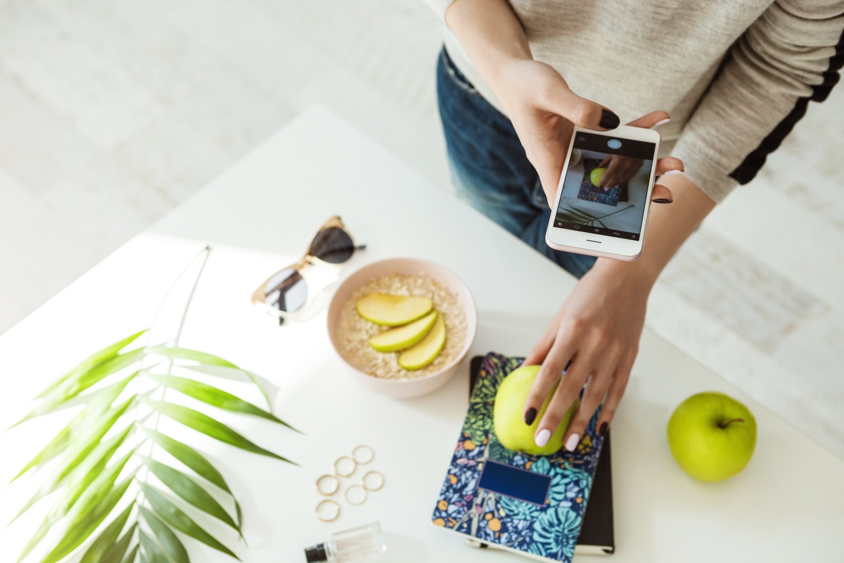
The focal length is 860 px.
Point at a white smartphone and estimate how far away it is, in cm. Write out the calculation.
Location: (610, 202)
Edges: (584, 253), (628, 126)
Span in the image = sqrt((628 - 584)**2 + (253 - 126)**2) = 134 px
True span ~ 11.6 cm
Depth = focal length * true span / span in the image = 860 * 11.6 / 134 = 74.4 cm
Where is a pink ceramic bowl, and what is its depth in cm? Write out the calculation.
Location: (409, 270)
Edges: (382, 260), (430, 392)
Span in the image = sqrt((430 - 382)**2 + (392 - 260)**2) = 140 px
True span ~ 14.4 cm
Depth = focal length * true span / span in the image = 860 * 14.4 / 140 = 88.5 cm
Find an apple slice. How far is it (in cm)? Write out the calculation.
Location: (392, 308)
Edges: (357, 308), (433, 307)
Span in the image = sqrt((433 - 357)**2 + (308 - 307)**2) = 76 px
True span ~ 7.9 cm
Depth = focal length * true span / span in the image = 860 * 7.9 / 76 = 89.4 cm
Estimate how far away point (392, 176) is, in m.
1.025
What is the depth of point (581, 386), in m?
0.811
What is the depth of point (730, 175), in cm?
87.2
